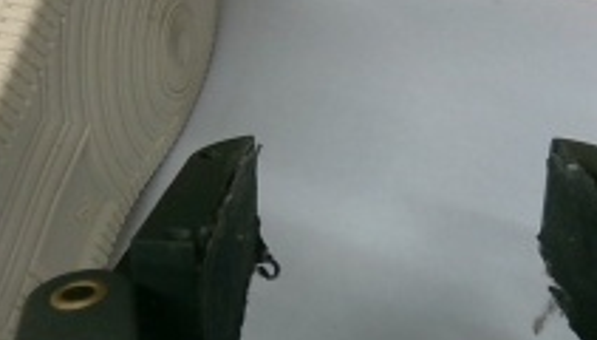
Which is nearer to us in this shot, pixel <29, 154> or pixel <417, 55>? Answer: pixel <29, 154>
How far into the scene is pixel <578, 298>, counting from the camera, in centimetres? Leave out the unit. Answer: 8.8
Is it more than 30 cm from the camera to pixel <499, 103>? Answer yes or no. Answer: no
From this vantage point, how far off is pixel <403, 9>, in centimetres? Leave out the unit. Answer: 19.7
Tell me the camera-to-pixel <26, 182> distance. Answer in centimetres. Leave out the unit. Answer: 11.1
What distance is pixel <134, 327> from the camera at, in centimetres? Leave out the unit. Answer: 6.3
